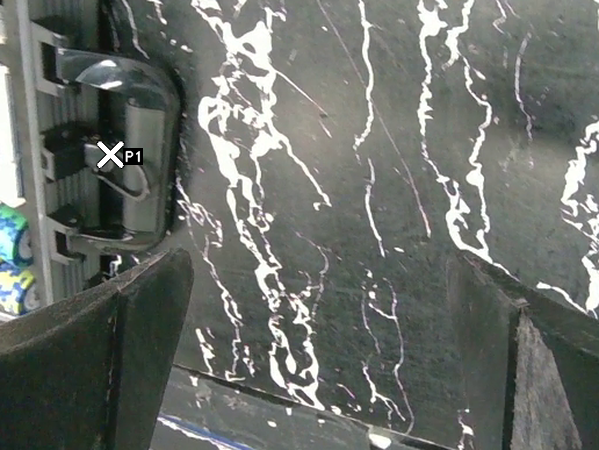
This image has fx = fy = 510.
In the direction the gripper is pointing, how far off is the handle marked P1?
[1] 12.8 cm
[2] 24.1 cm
[1]
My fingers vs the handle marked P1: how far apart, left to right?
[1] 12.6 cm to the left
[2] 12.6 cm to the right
[1]
